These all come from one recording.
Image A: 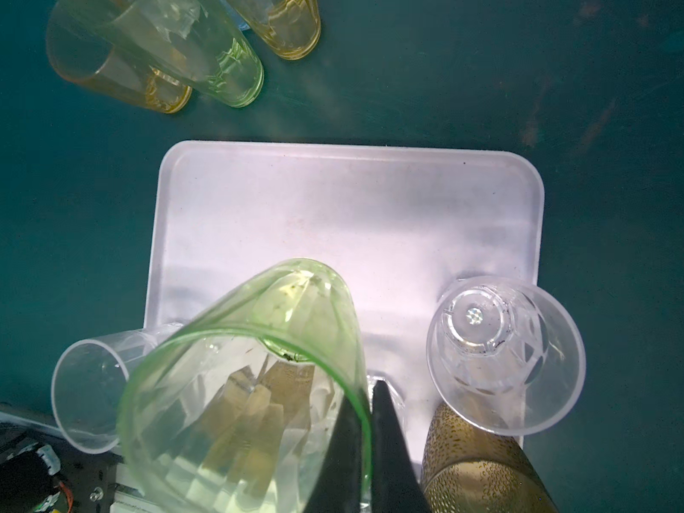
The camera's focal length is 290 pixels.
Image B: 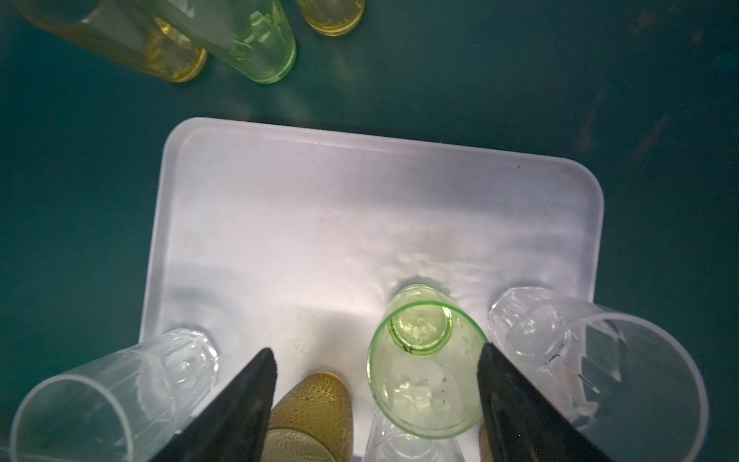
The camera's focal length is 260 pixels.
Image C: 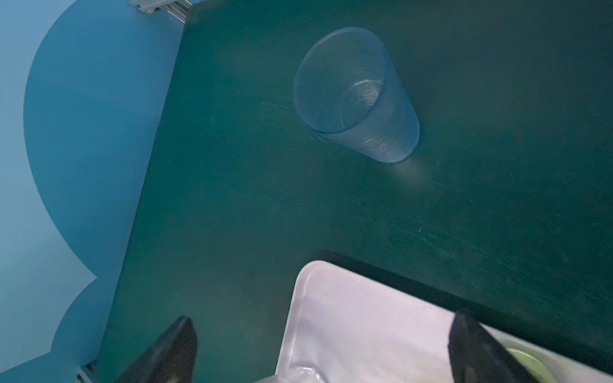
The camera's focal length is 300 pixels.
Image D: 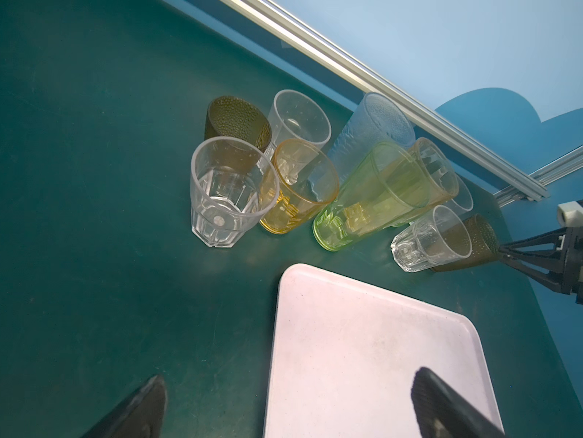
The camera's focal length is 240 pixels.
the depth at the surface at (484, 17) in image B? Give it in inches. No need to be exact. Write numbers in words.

Nine inches

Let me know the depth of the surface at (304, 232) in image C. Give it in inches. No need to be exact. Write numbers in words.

Fifteen inches

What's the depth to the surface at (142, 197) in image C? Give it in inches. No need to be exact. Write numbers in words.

Twenty-four inches

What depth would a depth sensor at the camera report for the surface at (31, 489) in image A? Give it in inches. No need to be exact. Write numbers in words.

Thirteen inches

